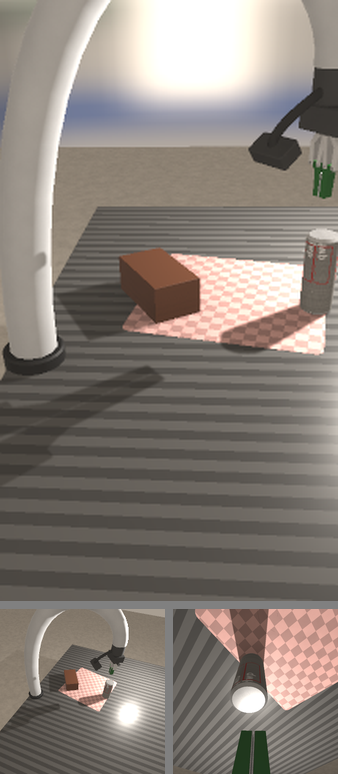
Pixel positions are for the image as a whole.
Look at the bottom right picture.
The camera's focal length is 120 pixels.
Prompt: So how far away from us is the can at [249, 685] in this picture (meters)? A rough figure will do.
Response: 0.16 meters

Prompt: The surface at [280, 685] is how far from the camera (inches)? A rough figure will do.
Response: 12 inches

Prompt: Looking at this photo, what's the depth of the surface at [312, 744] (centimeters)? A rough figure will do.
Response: 45 centimeters

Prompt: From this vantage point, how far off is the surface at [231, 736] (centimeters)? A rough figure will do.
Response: 42 centimeters

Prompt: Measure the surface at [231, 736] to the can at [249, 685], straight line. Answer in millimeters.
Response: 322 millimeters

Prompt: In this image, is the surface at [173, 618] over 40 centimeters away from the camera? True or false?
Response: false

